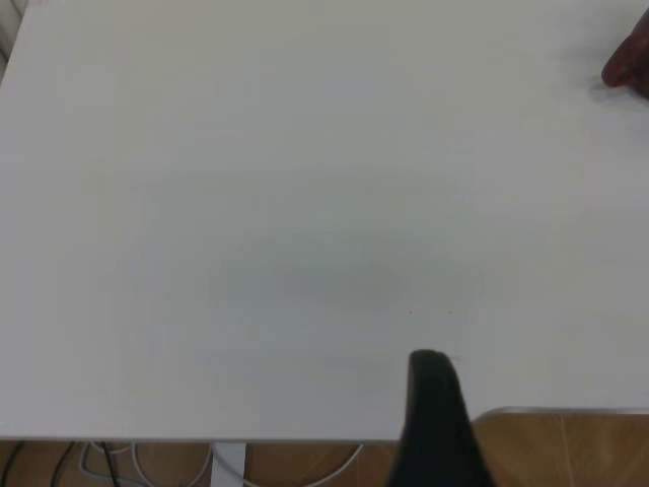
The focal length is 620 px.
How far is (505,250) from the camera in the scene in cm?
50.8

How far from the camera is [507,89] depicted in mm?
583

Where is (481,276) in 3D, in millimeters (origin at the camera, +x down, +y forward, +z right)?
(20, 498, 120)

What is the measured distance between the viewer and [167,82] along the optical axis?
23.18 inches

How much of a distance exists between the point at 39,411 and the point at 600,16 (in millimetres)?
617

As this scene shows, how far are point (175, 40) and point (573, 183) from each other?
0.40 m

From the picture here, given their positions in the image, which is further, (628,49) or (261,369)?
(628,49)

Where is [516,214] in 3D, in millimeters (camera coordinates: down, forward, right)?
(-30, 523, 155)

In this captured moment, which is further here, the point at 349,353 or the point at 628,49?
the point at 628,49

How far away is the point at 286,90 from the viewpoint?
0.58 m

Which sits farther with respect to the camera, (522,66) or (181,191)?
(522,66)

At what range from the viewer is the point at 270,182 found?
53.9cm

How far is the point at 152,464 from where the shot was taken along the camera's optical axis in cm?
111.6

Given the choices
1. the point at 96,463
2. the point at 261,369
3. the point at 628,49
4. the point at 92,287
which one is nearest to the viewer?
the point at 261,369

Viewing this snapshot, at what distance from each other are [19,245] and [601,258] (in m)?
0.47

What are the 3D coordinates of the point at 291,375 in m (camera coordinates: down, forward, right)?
(0.093, 0.462, -0.030)

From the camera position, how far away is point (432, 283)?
49.5 cm

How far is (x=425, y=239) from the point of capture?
0.51 metres

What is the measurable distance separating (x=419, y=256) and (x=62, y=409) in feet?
0.96

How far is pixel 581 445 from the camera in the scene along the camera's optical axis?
1.11 metres

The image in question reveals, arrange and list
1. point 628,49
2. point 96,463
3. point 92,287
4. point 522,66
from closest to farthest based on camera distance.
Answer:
point 92,287 < point 628,49 < point 522,66 < point 96,463

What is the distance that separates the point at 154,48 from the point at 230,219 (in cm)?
21.0

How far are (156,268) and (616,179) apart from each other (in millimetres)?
394
